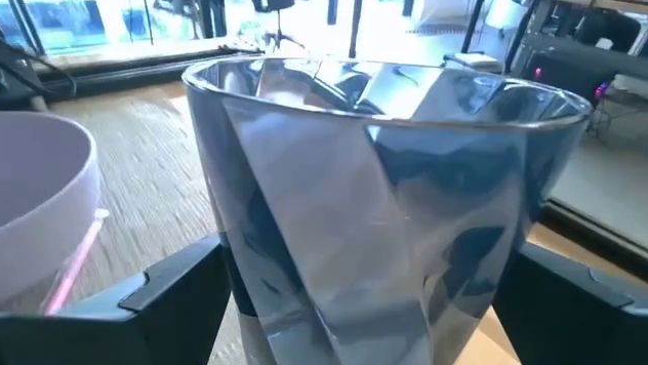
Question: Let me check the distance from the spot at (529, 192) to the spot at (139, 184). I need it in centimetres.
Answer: 32.7 cm.

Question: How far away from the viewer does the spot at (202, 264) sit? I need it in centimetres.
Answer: 8.1 cm.

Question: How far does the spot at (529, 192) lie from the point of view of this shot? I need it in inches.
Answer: 2.5 in.

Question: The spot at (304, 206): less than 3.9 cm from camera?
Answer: No.

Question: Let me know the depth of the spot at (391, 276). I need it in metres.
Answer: 0.069 m.

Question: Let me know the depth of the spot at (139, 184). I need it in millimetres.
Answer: 312 mm.

